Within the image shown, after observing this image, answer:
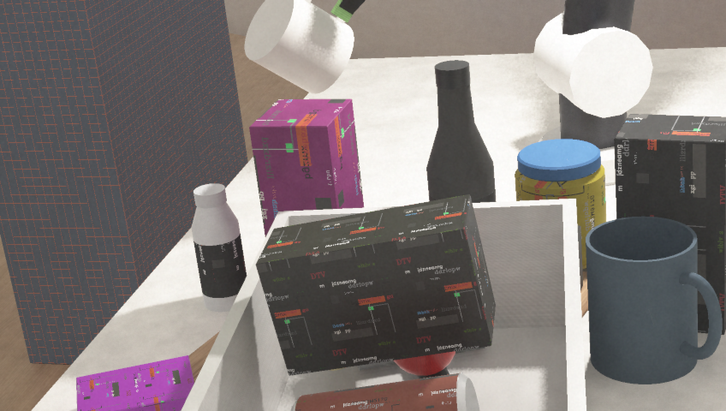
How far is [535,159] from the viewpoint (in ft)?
3.955

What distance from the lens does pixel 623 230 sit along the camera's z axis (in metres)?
1.066

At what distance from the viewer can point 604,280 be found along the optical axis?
100.9 cm

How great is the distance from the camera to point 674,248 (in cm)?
105.6

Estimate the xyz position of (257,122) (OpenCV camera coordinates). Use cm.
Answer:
(-9.6, -7.5, 114.8)

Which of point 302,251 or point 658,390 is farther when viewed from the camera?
point 658,390

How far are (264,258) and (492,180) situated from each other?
0.279 m

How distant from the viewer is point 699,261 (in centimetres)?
106.8

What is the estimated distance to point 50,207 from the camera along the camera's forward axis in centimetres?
270.1

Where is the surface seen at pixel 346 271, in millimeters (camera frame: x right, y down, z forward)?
(-12, 48, 911)

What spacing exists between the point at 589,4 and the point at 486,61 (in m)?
0.544

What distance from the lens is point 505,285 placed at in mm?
1110

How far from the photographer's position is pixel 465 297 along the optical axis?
2.973ft

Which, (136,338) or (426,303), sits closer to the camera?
(426,303)

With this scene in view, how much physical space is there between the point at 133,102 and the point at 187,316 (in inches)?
60.95

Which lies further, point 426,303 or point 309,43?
point 309,43

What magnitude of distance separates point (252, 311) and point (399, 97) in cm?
86.4

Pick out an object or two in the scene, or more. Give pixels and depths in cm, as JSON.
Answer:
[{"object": "box", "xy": [378, 286], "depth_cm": 91.2}]
